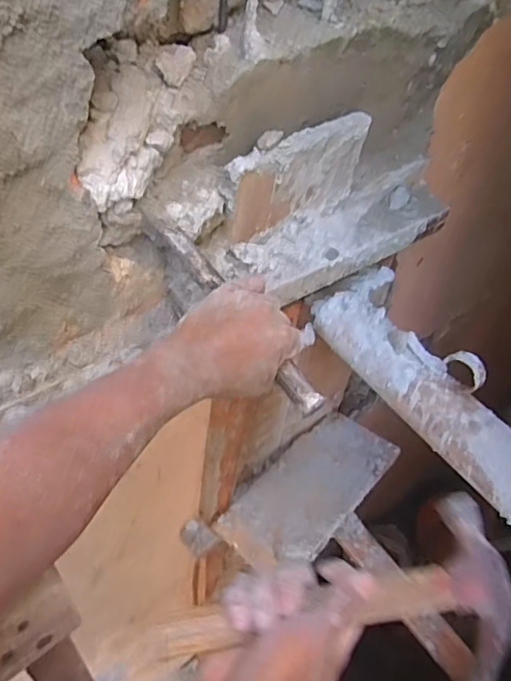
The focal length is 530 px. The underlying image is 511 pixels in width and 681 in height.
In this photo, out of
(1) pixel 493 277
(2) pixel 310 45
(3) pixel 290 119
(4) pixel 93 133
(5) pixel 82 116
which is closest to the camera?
(5) pixel 82 116

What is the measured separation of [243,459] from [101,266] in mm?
641

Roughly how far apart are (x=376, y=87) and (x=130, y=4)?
0.355 meters

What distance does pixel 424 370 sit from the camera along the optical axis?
615 mm

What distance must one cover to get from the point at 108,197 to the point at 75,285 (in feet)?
0.322

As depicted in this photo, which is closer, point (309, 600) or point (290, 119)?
point (309, 600)

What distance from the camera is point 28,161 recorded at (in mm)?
400

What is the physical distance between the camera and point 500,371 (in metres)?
1.747

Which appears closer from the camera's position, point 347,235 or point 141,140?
point 141,140

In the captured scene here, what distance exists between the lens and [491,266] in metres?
1.378

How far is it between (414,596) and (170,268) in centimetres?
39.5

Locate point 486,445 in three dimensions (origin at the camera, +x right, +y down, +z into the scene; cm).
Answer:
(24.2, 10.9, 56.5)

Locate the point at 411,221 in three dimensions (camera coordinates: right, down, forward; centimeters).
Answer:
(21.4, -16.3, 72.5)

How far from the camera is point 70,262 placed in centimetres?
49.3

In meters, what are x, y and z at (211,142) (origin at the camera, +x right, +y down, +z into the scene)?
(-0.047, -0.215, 0.567)

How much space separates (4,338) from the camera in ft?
1.714

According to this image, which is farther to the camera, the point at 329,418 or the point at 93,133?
the point at 329,418

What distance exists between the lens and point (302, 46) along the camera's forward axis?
0.516 m

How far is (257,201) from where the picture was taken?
0.586 meters

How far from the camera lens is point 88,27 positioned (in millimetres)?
359

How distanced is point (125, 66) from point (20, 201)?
17.7 cm

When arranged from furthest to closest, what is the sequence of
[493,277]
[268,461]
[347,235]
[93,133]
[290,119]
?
[493,277]
[268,461]
[347,235]
[290,119]
[93,133]

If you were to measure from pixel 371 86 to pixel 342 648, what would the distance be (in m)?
0.569
